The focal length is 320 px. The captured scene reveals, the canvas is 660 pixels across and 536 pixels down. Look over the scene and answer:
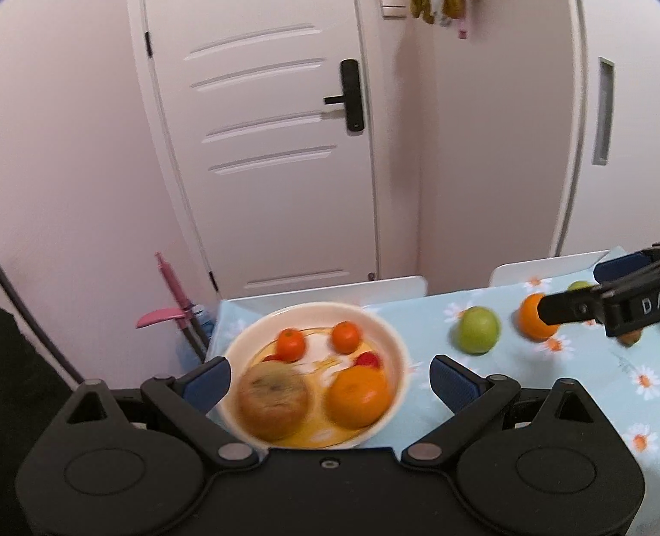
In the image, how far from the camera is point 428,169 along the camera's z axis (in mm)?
1122

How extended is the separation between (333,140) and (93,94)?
0.85 m

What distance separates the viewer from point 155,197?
1.06 meters

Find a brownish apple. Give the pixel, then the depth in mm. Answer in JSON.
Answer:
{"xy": [274, 404], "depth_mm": 245}

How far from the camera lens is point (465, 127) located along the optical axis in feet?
2.46

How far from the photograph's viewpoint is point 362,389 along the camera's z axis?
0.868 feet

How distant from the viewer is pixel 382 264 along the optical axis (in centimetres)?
144.9

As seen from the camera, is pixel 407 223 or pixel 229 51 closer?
pixel 229 51

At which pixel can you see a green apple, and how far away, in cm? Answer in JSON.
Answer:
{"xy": [479, 331], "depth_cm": 32.1}

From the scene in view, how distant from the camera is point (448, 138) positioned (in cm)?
87.9

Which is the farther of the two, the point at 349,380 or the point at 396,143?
the point at 396,143

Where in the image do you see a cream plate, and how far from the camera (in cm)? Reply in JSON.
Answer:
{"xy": [387, 333], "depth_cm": 34.3}

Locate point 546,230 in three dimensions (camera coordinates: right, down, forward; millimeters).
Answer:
(404, -76, 499)

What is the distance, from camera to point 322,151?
114.9cm

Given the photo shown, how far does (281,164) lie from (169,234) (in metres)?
0.52

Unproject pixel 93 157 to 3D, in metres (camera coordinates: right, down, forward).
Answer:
(-0.664, -0.322, 0.684)

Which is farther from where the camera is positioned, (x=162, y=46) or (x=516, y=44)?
(x=162, y=46)

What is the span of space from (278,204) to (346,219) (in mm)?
285

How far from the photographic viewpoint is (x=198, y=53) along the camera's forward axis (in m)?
0.89

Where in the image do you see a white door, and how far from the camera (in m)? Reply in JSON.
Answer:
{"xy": [268, 160], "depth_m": 1.153}

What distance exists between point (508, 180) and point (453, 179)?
0.32 m
